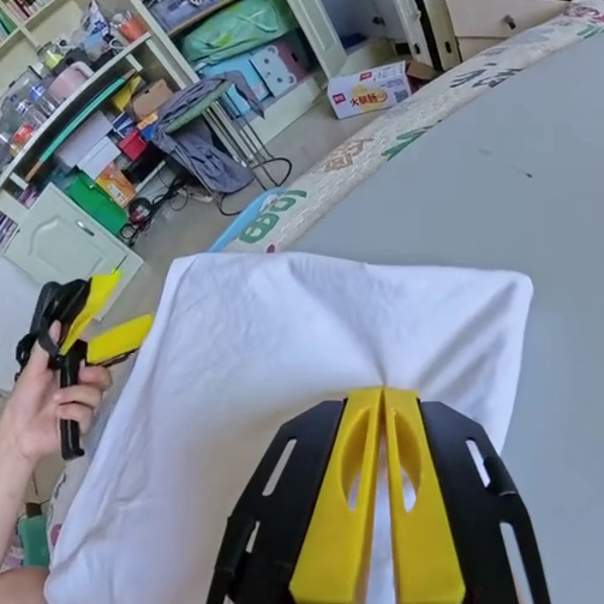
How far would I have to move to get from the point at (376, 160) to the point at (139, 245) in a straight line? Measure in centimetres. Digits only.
290.9
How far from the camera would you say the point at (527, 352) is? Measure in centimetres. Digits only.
22.6
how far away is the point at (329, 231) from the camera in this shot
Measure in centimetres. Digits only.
44.1
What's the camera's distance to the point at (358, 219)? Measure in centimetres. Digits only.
42.9
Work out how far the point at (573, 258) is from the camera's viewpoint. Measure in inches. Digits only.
10.1
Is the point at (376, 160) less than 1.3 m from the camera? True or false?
True
